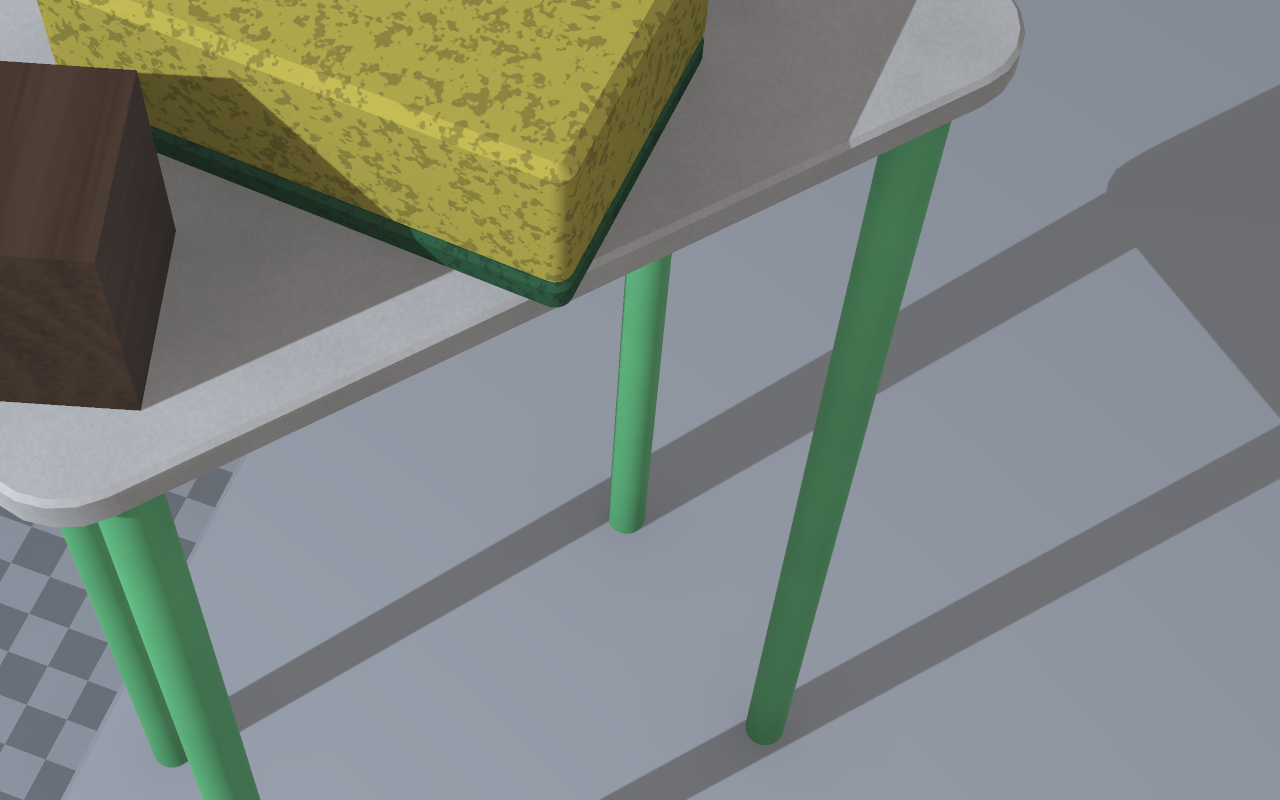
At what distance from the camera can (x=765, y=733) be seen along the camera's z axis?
608mm

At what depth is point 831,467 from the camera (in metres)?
0.473

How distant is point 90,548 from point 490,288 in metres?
0.193

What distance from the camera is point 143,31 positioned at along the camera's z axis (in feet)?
1.023

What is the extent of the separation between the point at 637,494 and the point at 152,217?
32.5 cm

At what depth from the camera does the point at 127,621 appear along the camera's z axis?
0.522 meters

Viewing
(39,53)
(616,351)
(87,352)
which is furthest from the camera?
(616,351)

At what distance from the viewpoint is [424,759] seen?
609 mm

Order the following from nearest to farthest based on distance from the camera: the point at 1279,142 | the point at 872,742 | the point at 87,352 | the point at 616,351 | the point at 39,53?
the point at 87,352
the point at 39,53
the point at 872,742
the point at 616,351
the point at 1279,142

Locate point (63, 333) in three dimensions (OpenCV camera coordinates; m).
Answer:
(-0.080, -0.009, 0.299)

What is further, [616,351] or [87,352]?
[616,351]

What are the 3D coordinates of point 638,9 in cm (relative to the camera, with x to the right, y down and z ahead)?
(0.0, -5.7, 31.4)

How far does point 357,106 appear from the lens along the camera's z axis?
1.000ft

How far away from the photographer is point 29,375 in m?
0.309

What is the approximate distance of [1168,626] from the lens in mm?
641

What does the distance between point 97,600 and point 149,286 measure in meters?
0.211

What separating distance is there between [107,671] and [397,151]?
3.808ft

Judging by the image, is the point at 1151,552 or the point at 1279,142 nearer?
the point at 1151,552

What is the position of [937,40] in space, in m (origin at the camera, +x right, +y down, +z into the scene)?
(0.050, -0.060, 0.359)

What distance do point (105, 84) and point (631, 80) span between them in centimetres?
7.4

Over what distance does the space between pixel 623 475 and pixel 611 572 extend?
0.127ft

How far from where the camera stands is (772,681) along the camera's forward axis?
57.7cm

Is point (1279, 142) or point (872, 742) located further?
point (1279, 142)
